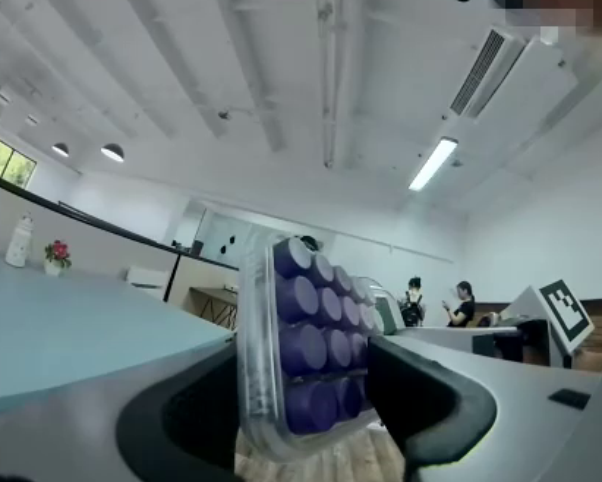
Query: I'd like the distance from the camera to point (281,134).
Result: about 403.1 centimeters
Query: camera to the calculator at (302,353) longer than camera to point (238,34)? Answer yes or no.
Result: no
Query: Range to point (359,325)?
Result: about 10.4 centimeters
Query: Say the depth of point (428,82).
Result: about 200.3 centimeters
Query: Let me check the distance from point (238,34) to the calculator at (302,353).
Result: about 332.3 centimeters
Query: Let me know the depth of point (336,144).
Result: about 342.2 centimeters
